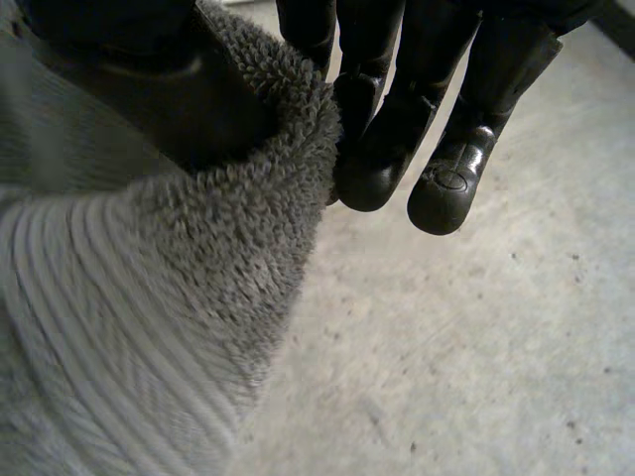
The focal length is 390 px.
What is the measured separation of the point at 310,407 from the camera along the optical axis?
1.746 feet

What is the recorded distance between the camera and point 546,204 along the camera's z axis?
797 millimetres

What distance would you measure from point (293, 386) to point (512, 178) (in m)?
0.61

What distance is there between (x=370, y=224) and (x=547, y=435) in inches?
16.46

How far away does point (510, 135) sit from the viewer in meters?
0.88

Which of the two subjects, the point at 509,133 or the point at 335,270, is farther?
the point at 509,133

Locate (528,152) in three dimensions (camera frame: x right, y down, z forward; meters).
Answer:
(0.476, -0.183, 0.861)

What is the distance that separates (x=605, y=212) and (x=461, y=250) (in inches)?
14.80

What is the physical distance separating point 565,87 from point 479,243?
60.1cm

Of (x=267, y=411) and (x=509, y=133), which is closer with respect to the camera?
(x=267, y=411)

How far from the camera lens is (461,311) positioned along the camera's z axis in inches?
25.42

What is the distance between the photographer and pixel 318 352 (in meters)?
0.57

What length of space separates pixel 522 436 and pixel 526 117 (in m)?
0.70

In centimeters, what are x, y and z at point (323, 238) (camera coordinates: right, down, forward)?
(1.7, 0.6, 66.3)

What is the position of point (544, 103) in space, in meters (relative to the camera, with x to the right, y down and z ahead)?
(0.569, -0.324, 0.957)

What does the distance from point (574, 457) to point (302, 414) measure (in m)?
0.41

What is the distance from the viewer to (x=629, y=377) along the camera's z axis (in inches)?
25.35

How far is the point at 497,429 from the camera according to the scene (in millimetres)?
565

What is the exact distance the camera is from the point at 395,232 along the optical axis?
694mm

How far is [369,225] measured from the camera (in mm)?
691
